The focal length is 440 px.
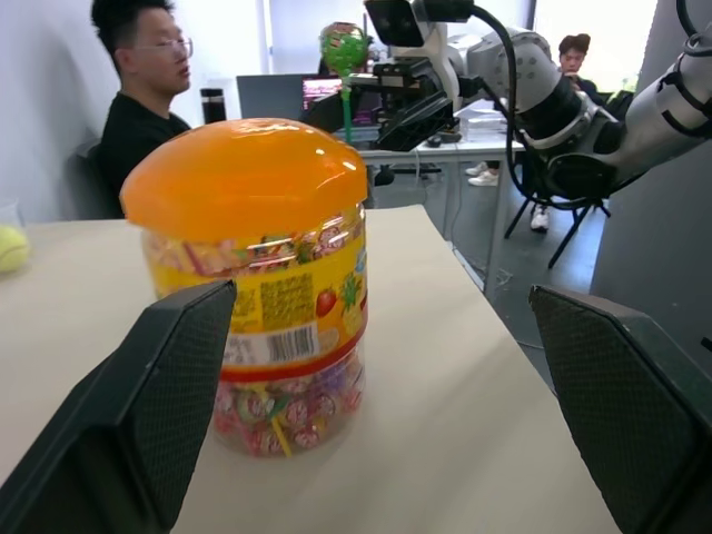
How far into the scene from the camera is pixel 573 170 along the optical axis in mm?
408

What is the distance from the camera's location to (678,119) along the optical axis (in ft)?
1.131

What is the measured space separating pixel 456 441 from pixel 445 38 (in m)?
0.288

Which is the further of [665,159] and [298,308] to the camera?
[665,159]

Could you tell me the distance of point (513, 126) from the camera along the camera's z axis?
15.48 inches

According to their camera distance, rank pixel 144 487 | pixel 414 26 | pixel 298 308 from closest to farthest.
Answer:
pixel 144 487
pixel 298 308
pixel 414 26

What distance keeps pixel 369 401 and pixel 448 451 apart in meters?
0.067

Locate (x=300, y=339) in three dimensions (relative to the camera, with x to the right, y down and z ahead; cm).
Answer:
(-2.9, 3.8, 22.9)

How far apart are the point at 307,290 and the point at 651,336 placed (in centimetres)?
16.7

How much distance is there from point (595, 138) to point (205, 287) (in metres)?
0.411

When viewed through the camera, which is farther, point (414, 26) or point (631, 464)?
point (414, 26)

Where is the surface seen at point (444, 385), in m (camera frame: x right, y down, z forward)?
(0.065, 0.087, 0.325)

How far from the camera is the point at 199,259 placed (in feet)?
0.673

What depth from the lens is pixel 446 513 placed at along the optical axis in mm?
231

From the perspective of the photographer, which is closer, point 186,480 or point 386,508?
point 186,480

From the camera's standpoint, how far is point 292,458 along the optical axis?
26.7 centimetres

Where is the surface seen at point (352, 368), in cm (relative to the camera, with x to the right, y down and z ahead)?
(-0.3, 6.3, 27.2)

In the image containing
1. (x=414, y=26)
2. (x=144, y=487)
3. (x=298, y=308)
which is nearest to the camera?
(x=144, y=487)

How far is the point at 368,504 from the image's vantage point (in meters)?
0.239

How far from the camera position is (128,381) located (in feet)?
0.196

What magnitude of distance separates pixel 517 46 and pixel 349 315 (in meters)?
0.265

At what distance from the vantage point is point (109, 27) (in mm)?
916

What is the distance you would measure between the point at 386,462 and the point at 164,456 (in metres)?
0.225
